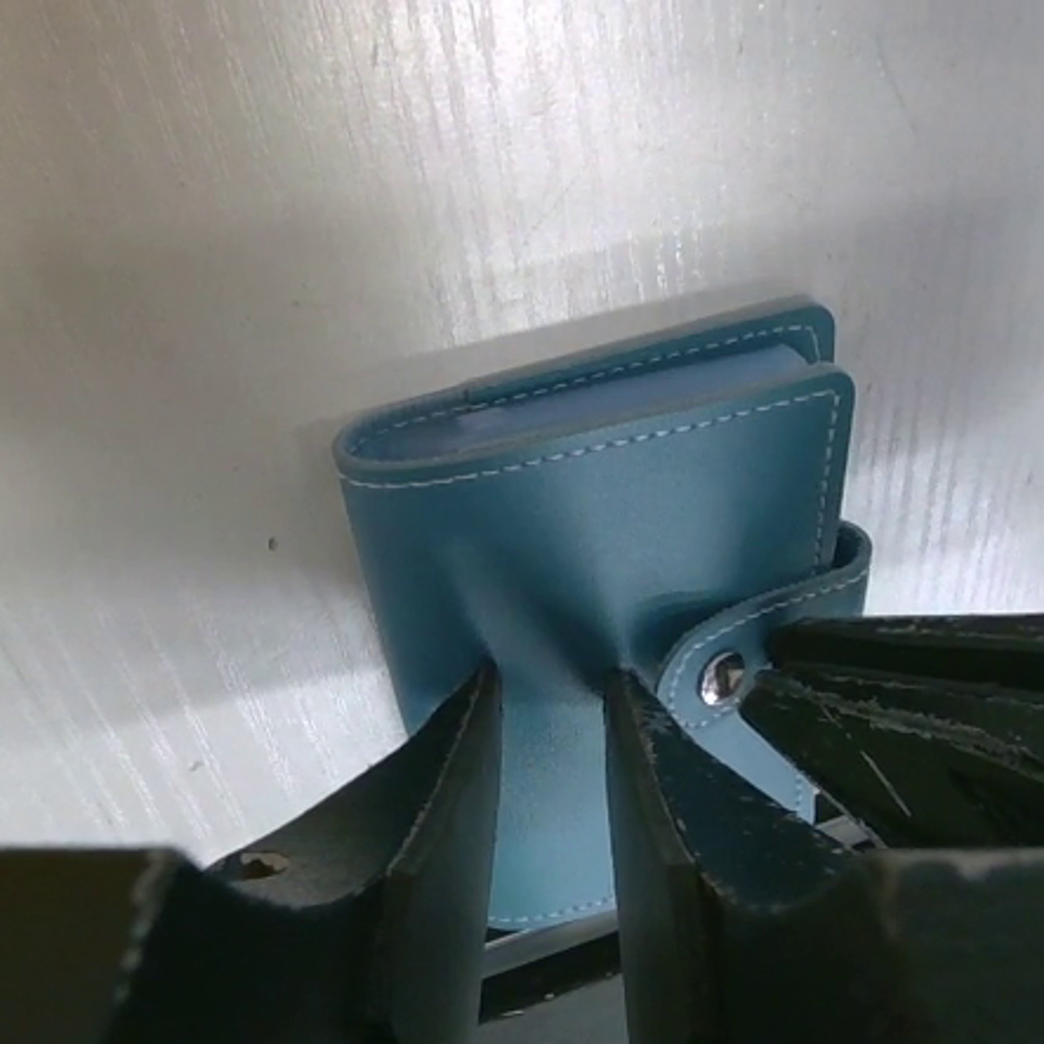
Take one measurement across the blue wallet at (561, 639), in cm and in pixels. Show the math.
Real size ≈ 8.1 cm
Edges: (394, 683), (869, 560)
Size in the image = sqrt((869 - 394)^2 + (683 - 560)^2) = 491 px
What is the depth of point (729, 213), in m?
0.134
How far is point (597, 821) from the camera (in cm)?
17.1
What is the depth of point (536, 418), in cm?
13.4
